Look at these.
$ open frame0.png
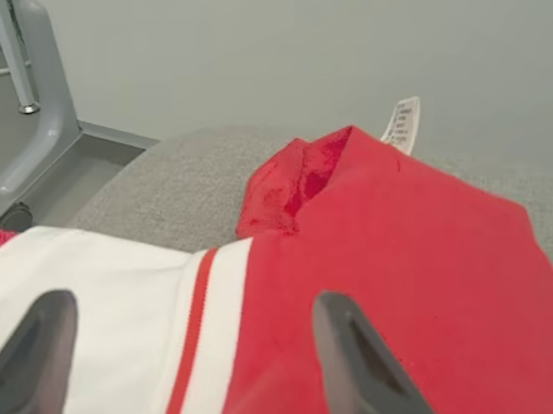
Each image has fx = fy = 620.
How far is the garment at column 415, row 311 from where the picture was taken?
It's about 15.2 cm away.
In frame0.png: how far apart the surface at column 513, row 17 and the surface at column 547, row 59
About 4.6 cm.
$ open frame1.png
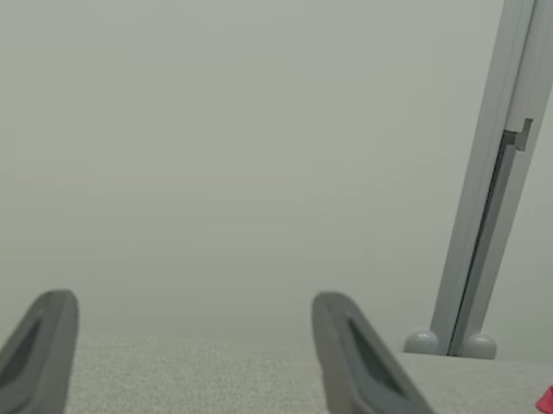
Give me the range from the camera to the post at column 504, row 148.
Roughly 70.7 cm.
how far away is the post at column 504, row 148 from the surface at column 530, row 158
2.8 cm or so.
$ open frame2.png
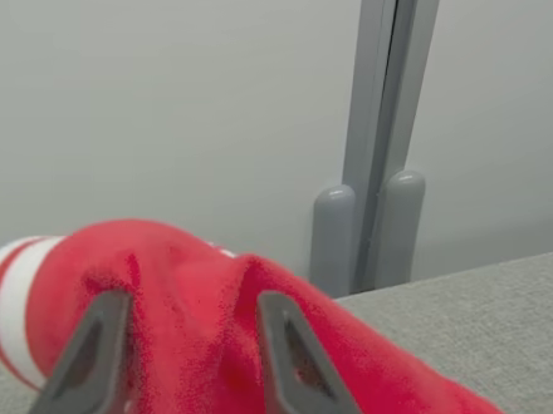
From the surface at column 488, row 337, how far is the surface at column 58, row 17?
Roughly 32.4 cm in a straight line.
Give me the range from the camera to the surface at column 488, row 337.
Around 27.8 cm.
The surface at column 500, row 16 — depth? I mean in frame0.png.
Around 53.0 cm.
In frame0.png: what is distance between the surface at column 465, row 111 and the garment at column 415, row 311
The distance is about 47.5 cm.
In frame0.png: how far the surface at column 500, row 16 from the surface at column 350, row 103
They're about 15.7 cm apart.
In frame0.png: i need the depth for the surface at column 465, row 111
The camera is 59.3 cm from the surface at column 465, row 111.
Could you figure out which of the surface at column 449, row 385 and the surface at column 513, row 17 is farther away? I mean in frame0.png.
It would be the surface at column 513, row 17.
